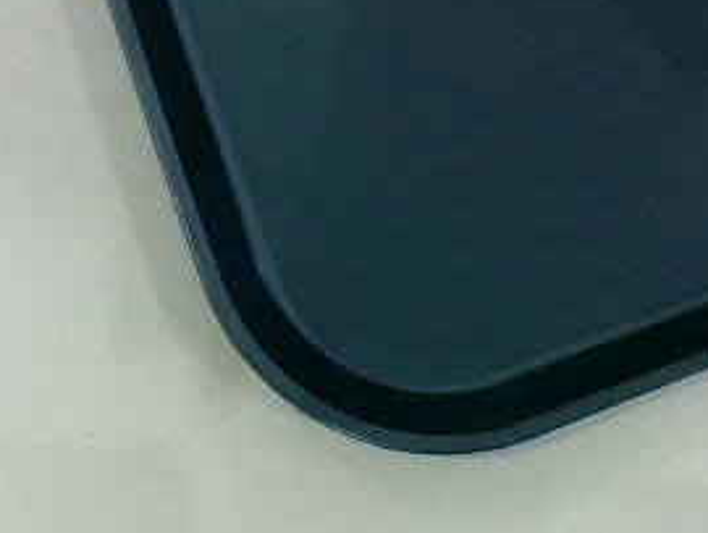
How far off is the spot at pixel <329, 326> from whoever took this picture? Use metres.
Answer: 0.236 metres
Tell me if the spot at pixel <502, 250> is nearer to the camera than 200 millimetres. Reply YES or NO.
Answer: NO
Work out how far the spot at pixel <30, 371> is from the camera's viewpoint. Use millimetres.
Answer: 233 millimetres
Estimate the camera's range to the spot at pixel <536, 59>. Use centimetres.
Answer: 24.9 centimetres
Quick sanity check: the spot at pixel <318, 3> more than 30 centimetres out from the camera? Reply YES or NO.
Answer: NO
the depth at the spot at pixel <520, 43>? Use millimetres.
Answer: 249 millimetres
